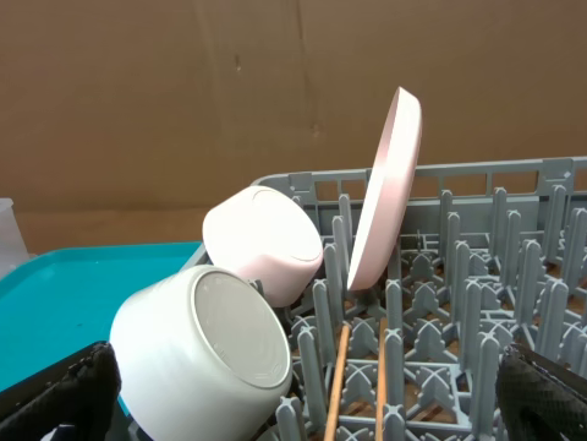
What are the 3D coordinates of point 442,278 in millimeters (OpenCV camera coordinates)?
(151, 59, 398)

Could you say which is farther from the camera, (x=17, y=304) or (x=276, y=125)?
(x=276, y=125)

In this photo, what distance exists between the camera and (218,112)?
0.629 meters

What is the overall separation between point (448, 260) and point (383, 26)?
12.64 inches

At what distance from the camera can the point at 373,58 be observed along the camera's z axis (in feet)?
1.751

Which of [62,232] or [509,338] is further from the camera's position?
[62,232]

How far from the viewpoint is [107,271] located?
0.546 m

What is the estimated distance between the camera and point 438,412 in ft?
0.898

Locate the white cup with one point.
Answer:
(206, 349)

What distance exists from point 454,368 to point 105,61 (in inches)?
25.94

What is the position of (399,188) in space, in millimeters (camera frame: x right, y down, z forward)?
(73, -22, 272)

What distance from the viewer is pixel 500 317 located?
341 millimetres

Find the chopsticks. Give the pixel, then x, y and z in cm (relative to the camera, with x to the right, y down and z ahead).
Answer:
[339, 366], at (3.6, 11.4, 30.8)

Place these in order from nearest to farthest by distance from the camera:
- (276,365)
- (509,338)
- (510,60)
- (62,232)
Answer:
(276,365)
(509,338)
(510,60)
(62,232)

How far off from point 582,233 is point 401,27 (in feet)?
1.095

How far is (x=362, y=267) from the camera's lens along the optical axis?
11.68 inches

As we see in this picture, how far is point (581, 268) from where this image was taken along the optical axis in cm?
35.1

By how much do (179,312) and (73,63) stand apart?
0.619 meters

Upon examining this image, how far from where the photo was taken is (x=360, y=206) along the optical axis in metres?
0.481
